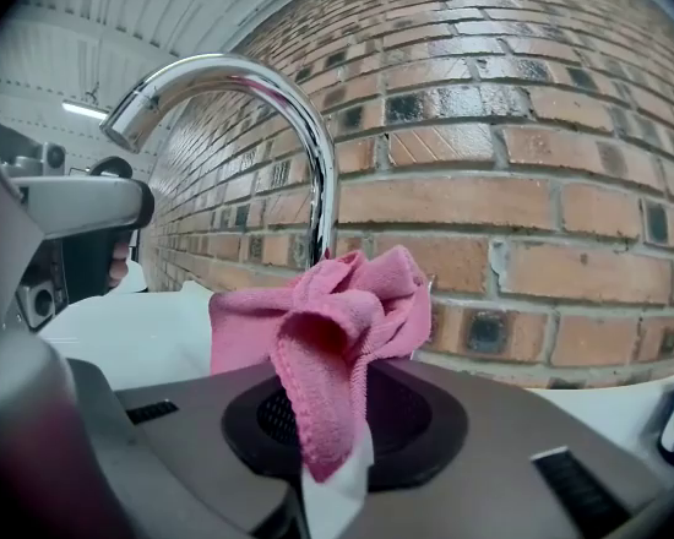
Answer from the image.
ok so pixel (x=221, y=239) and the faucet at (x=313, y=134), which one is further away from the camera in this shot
pixel (x=221, y=239)
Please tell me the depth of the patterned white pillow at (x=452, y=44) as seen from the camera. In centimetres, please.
I'd need a view that shows the patterned white pillow, and this one doesn't.
